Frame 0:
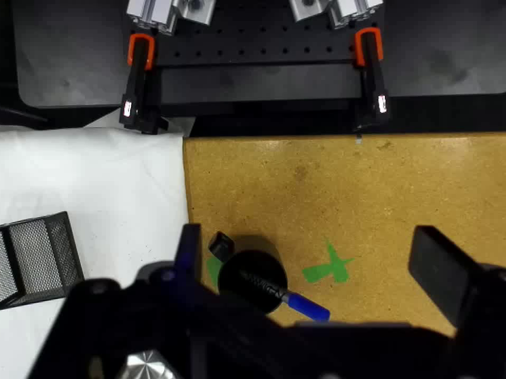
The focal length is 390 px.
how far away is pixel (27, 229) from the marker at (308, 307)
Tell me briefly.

Straight-line distance, the marker at (308, 307) to pixel (27, 229): 389 millimeters.

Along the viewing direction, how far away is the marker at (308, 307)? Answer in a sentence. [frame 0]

The marker at (308, 307) is at a depth of 404 millimeters.

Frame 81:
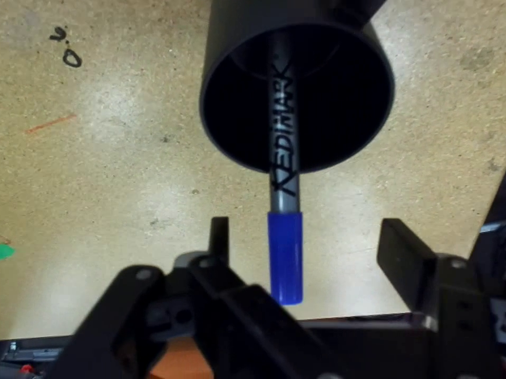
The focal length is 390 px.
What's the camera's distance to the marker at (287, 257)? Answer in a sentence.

The marker at (287, 257) sits 173 millimeters from the camera.

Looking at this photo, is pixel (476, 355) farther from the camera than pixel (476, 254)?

no

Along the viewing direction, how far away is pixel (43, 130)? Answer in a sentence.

From the lens, pixel (43, 130) is about 306 millimeters away.

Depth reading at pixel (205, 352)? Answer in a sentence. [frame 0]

Pixel (205, 352) appears at a camera distance of 97 millimeters.

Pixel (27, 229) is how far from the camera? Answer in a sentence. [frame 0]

In camera coordinates, pixel (27, 229) has a depth of 517 millimeters.

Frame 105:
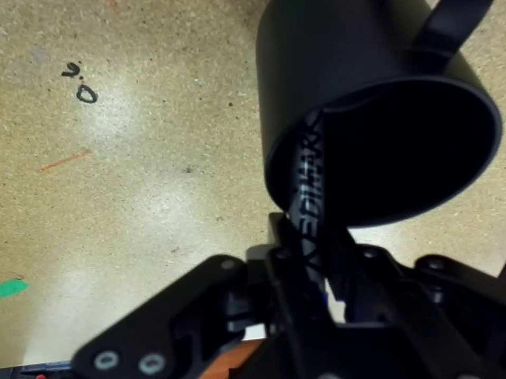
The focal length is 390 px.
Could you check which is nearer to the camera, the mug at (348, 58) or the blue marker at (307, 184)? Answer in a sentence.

Comparing the mug at (348, 58) with the blue marker at (307, 184), the nearer to the camera is the mug.

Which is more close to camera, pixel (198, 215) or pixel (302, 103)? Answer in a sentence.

For pixel (198, 215) versus pixel (302, 103), closer to the camera is pixel (302, 103).

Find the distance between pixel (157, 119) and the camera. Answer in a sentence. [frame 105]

The depth of pixel (157, 119) is 252 millimeters.

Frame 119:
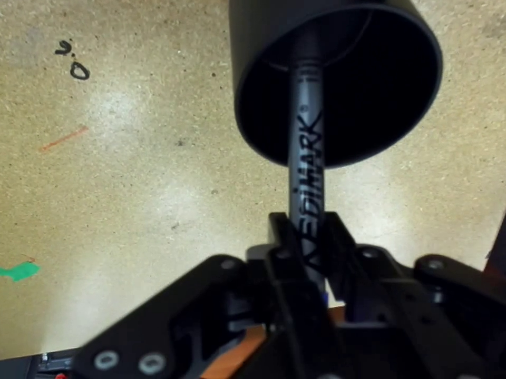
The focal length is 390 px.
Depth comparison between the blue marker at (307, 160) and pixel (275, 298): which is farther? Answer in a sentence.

In terms of distance to the camera, between the blue marker at (307, 160) and pixel (275, 298) the larger belongs to the blue marker at (307, 160).

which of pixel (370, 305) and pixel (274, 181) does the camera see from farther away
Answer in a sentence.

Of pixel (370, 305) and pixel (274, 181), the one with the larger depth is pixel (274, 181).

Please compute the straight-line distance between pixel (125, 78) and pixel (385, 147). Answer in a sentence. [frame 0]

The actual distance between pixel (125, 78) and pixel (385, 147) is close to 359 millimeters.

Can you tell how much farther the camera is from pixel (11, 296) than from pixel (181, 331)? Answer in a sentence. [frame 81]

Along the depth axis, pixel (11, 296) lies beyond pixel (181, 331) by 430 millimeters.

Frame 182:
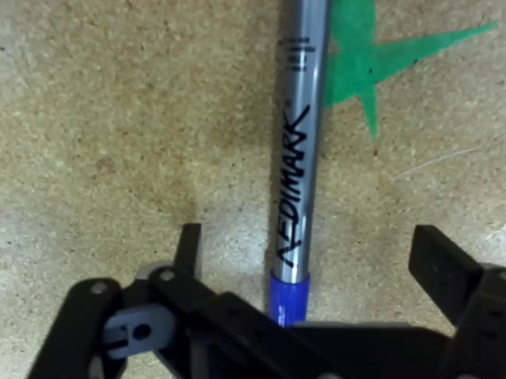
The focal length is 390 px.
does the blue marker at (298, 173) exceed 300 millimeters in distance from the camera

no

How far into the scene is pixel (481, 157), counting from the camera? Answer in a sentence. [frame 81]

The photo places pixel (481, 157) at a depth of 327 millimeters.

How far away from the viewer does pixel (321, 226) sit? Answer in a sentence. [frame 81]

Relative to the camera, pixel (321, 226) sits at a depth of 408 millimeters.

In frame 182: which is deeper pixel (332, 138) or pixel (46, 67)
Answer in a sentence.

Of pixel (332, 138) and pixel (46, 67), the one sitting further away is pixel (332, 138).

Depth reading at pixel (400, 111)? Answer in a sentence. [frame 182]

The estimated depth of pixel (400, 111) from the camera is 155 millimeters.

